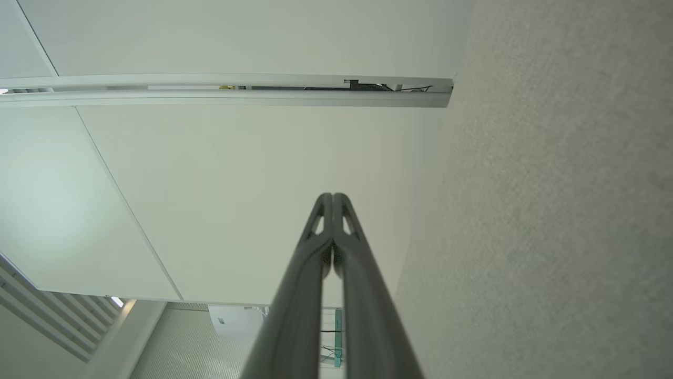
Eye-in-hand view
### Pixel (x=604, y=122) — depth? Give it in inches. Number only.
4.9

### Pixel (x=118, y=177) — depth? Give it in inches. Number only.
32.2

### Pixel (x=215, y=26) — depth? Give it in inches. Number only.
22.3

